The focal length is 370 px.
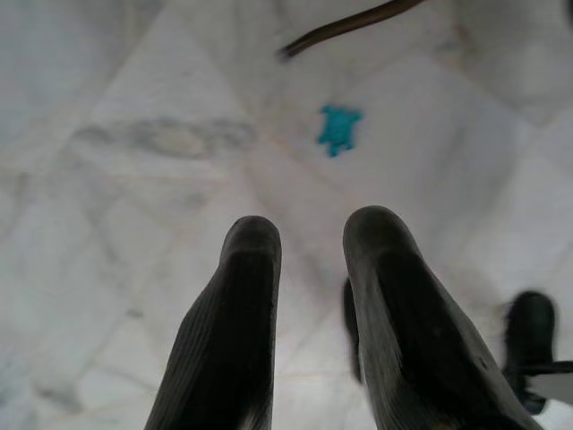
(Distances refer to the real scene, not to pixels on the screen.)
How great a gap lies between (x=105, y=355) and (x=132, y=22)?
747 mm

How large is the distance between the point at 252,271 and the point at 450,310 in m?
0.04

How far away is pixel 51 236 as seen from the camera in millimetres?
812

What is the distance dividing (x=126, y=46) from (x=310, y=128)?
50.5 cm

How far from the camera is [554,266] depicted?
0.61 metres

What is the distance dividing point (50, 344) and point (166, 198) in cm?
42.4

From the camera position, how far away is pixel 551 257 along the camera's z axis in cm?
61.0

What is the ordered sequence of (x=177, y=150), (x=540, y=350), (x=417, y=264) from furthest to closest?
(x=177, y=150) → (x=540, y=350) → (x=417, y=264)

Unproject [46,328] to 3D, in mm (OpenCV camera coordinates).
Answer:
(-535, 249, 791)

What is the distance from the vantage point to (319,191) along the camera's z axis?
67.0 cm

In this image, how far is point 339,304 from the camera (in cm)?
65.9

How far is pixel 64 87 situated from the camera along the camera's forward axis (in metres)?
0.86

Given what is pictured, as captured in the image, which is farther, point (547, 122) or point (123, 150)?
point (123, 150)

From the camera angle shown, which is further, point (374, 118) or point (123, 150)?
point (123, 150)

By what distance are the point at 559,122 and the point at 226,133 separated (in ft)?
1.96

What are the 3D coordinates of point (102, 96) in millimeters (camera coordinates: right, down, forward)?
(-434, -273, 834)

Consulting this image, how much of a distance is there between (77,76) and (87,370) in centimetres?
66.7

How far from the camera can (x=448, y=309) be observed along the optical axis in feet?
0.23

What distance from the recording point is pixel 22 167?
856 millimetres

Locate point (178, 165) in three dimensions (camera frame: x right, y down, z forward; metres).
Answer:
(-0.222, -0.098, 0.723)

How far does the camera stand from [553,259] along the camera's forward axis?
0.61 meters

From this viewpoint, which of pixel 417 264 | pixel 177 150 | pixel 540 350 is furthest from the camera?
pixel 177 150
